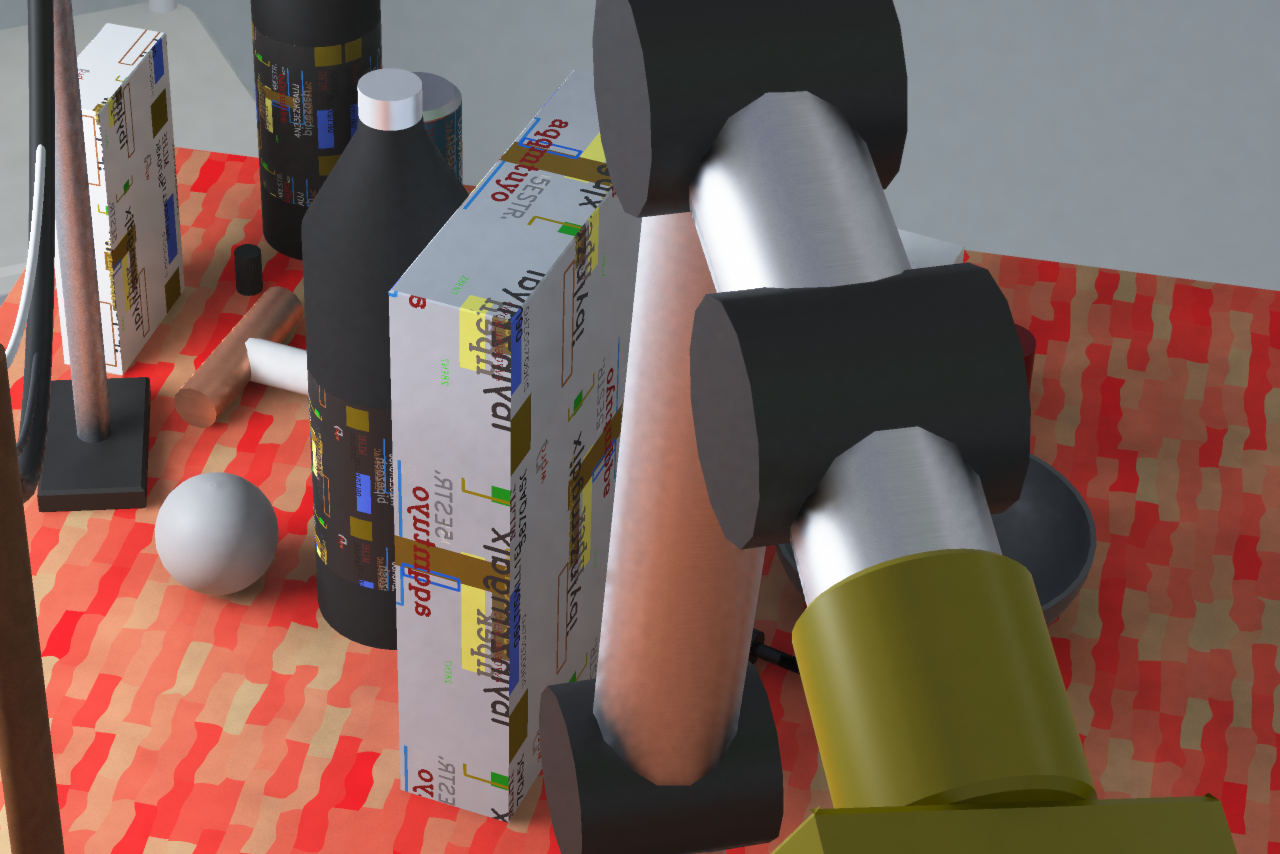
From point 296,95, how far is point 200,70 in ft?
3.959

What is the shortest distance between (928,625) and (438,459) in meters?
0.508

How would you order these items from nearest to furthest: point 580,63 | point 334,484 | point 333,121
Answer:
point 334,484, point 333,121, point 580,63

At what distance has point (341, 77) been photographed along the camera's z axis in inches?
69.71

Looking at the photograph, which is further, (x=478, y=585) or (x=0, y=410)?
(x=478, y=585)

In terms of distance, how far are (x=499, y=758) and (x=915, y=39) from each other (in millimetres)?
2646

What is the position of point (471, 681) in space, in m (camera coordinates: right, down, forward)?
(-0.079, 0.119, 1.418)

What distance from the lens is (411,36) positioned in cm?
393.2

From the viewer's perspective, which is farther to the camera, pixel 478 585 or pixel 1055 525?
pixel 1055 525

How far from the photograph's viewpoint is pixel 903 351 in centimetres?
91.3

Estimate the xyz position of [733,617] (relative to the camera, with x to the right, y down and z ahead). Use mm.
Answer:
(36, 74, 1173)

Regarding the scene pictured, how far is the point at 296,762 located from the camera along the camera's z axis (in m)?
1.494

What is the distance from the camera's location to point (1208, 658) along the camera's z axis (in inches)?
62.07

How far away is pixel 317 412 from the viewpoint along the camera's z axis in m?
1.497

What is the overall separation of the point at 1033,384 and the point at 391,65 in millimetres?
2220

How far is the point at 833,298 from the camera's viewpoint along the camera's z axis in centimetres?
92.5

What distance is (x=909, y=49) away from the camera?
3.944 m
